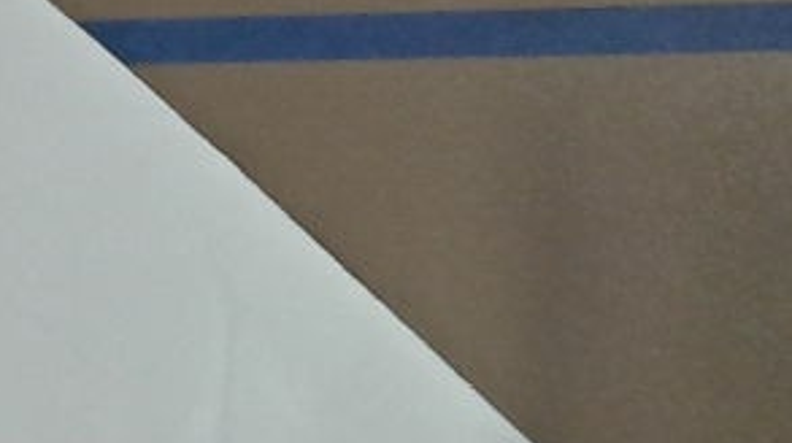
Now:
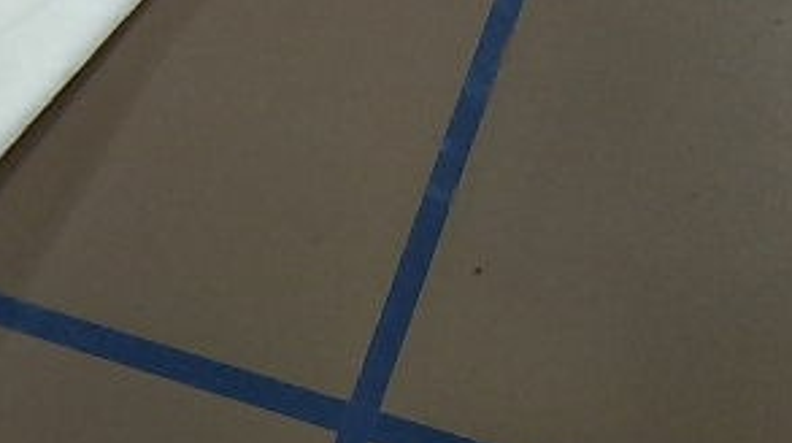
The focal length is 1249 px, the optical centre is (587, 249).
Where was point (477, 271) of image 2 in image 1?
out of view
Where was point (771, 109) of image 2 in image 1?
out of view
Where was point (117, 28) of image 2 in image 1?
out of view
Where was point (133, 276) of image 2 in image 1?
out of view
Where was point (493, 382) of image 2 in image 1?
out of view
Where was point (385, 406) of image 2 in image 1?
out of view
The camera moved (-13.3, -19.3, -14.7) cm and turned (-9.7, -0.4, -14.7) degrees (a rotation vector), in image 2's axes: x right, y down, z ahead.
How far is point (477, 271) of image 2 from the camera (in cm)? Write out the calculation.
In image 1: out of view, so can't triangulate
Depth ≈ 40.2 cm
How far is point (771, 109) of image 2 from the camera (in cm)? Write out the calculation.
In image 1: out of view, so can't triangulate
Depth ≈ 41.0 cm
